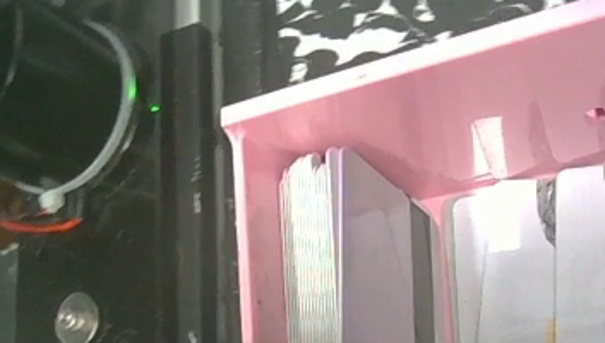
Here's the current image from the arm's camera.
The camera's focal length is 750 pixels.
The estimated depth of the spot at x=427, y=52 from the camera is 141 millimetres.
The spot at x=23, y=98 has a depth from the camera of 229 millimetres.
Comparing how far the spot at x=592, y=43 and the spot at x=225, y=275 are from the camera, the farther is the spot at x=225, y=275.
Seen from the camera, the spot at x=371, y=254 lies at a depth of 163 millimetres.
